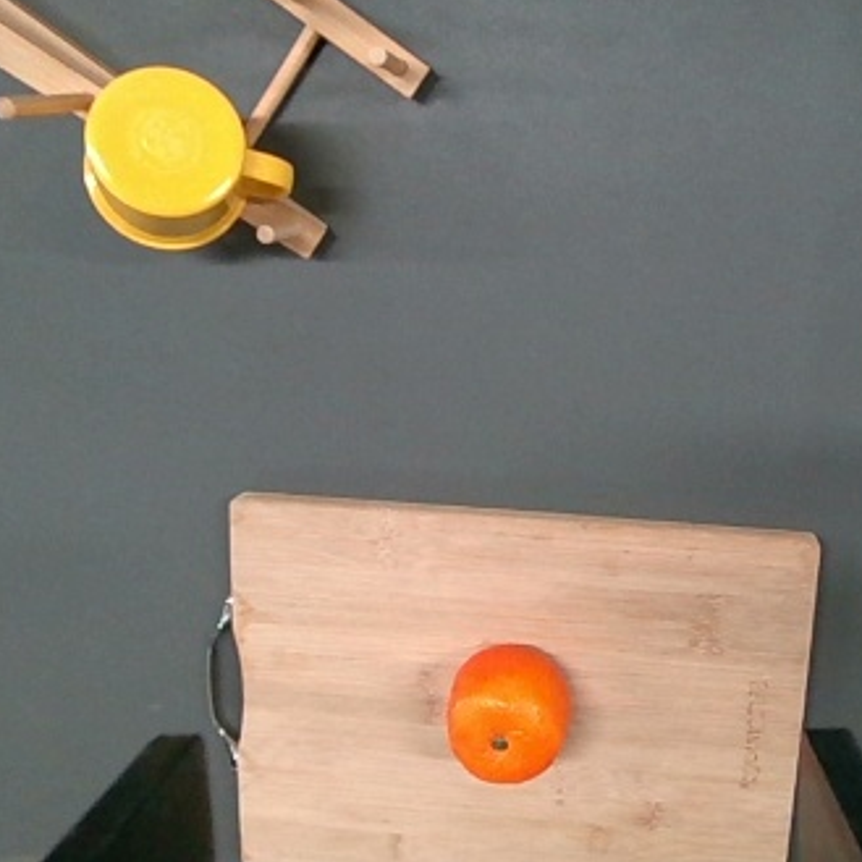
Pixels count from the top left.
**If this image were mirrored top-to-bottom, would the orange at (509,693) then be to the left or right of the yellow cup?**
right

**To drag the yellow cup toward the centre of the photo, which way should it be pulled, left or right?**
right

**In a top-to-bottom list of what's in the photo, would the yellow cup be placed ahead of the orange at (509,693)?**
yes

